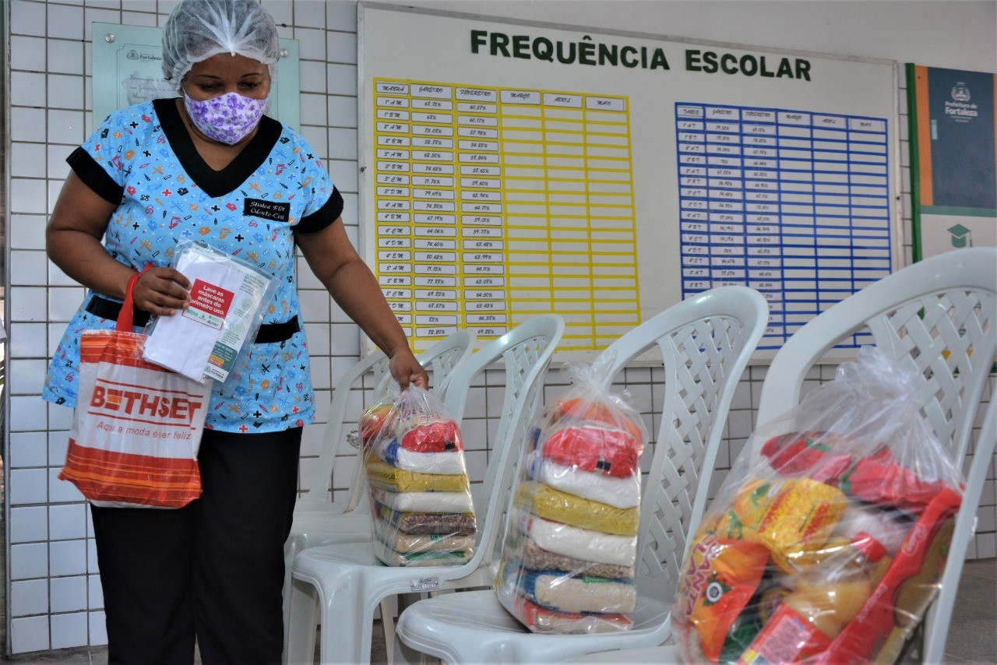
Between the red package of food at x=889, y=483 and the orange tote bag at x=132, y=423, the one that lies farther from the camera is the orange tote bag.
From where the picture was taken, the yellow package of food at x=785, y=516 is about 6 ft away.
The blue patterned scrub top is at a depth of 8 ft.
